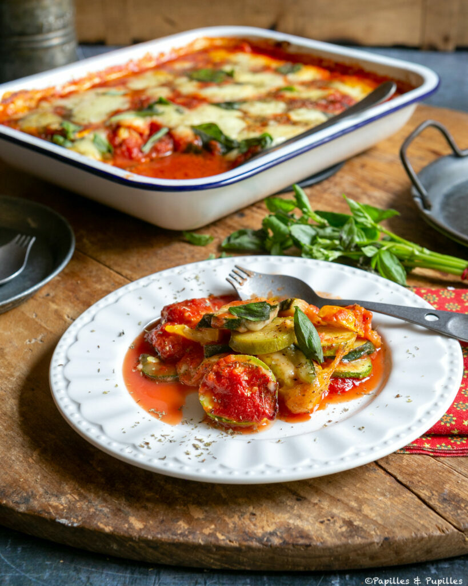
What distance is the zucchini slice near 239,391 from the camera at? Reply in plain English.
Measured from the camera, the zucchini slice near 239,391 is 25.2 inches away.
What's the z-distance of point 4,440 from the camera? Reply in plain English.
Point 4,440 lies at roughly 26.6 inches from the camera.
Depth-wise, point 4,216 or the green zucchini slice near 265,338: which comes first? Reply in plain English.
Between point 4,216 and the green zucchini slice near 265,338, the one closer to the camera is the green zucchini slice near 265,338.
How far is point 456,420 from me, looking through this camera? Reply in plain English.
Looking through the camera, point 456,420 is about 26.1 inches away.
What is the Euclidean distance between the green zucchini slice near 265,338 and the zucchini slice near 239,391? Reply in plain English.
Measured point to point, the green zucchini slice near 265,338 and the zucchini slice near 239,391 are 1.6 inches apart.
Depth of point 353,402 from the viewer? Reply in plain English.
The camera depth at point 353,402 is 26.2 inches.
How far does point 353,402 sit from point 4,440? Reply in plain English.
Straight-line distance, point 4,440 to point 353,402: 9.1 inches.
